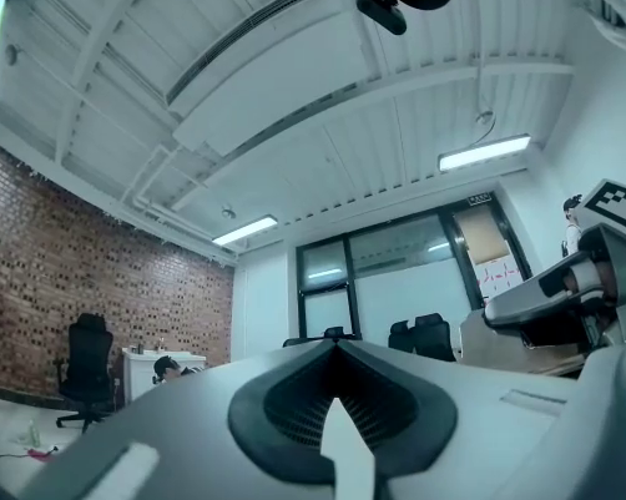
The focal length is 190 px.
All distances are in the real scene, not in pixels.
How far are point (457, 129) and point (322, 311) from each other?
3155mm

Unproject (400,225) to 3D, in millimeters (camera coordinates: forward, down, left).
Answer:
(2836, -408, -1424)

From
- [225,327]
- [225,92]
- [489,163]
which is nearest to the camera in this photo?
[225,92]

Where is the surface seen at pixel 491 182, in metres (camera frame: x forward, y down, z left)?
(2.000, -1.020, -2.652)

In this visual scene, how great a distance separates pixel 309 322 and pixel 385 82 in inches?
128.32

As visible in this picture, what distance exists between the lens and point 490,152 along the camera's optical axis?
133.2cm

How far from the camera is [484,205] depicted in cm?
221.1

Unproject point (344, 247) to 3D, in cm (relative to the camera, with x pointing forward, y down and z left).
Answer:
(314.5, -4.2, -53.6)

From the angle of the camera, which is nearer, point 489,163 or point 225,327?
point 489,163

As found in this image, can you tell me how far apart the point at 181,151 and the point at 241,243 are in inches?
81.36

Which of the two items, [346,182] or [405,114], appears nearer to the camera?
[405,114]

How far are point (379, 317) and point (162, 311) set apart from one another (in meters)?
3.20

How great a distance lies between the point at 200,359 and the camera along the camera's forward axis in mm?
2213

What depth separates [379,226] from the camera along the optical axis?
3014 mm

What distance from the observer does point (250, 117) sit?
4.255 ft

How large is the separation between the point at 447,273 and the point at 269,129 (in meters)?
2.87

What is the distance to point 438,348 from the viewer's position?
1803 millimetres

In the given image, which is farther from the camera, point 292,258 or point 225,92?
point 292,258

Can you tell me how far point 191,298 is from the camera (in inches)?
112.71

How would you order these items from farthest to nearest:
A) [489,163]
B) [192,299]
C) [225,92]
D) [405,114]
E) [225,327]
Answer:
[225,327]
[192,299]
[489,163]
[405,114]
[225,92]

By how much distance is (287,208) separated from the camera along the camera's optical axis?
9.748ft

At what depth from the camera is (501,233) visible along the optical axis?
6.444 feet

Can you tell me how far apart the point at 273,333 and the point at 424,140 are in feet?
11.33
